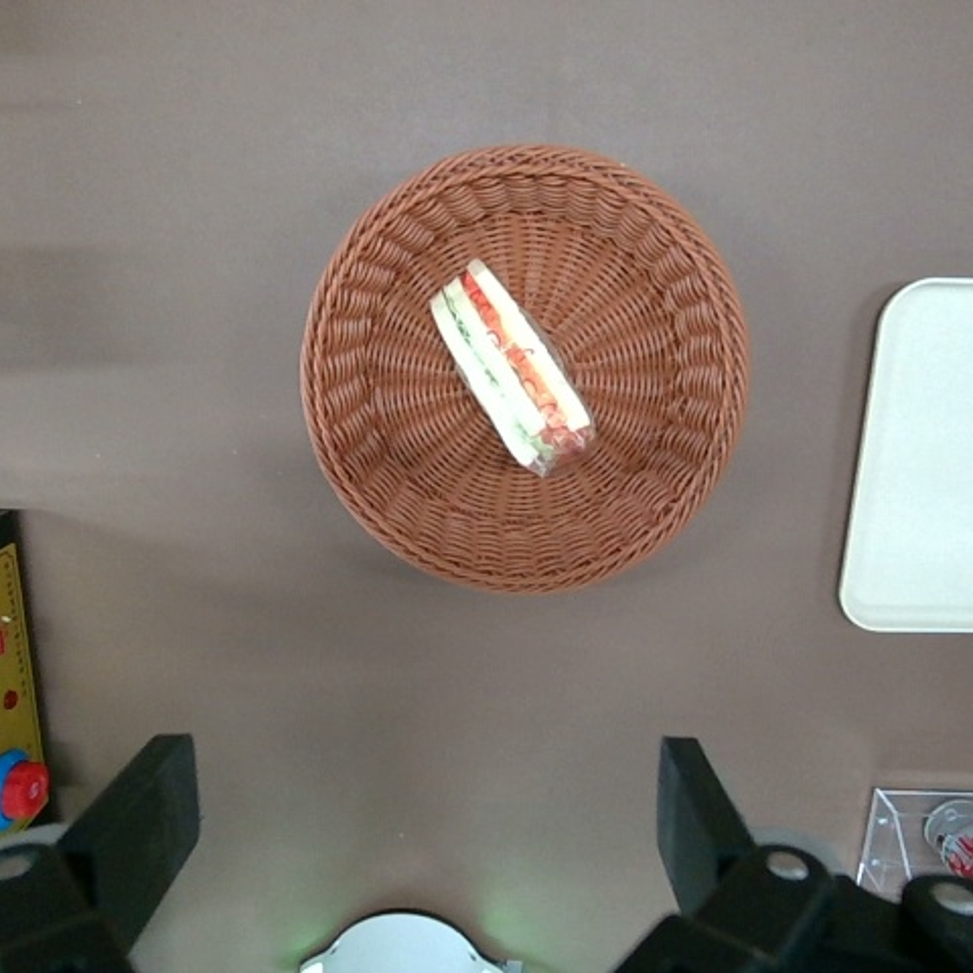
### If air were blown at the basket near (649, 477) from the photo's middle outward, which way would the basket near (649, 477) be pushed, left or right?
right

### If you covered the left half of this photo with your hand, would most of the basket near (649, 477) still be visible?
yes

